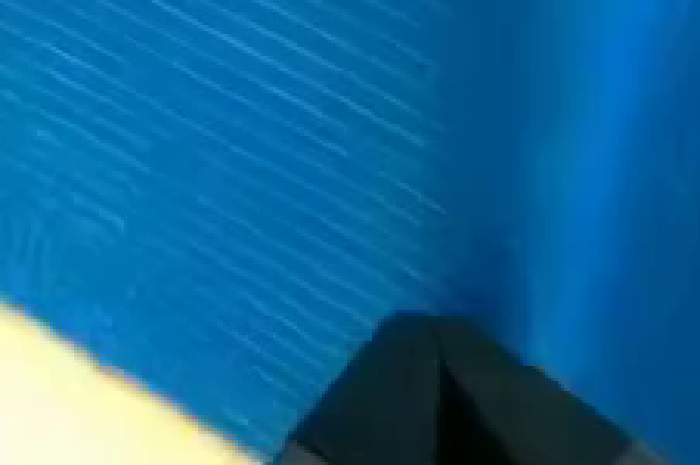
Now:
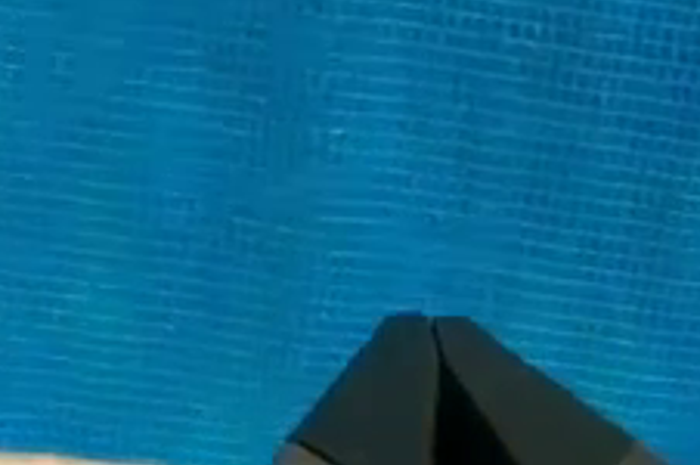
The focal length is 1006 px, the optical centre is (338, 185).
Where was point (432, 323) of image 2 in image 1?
on the gripper
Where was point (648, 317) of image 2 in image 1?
out of view
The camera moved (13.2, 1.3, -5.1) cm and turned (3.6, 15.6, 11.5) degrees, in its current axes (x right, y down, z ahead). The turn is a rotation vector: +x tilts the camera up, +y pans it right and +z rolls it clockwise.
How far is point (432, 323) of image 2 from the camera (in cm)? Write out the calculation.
Match in image 1: it moves with the camera, so can't triangulate
Depth ≈ 10.5 cm
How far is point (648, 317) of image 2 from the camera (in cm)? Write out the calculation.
Match in image 1: out of view, so can't triangulate
Depth ≈ 16.0 cm
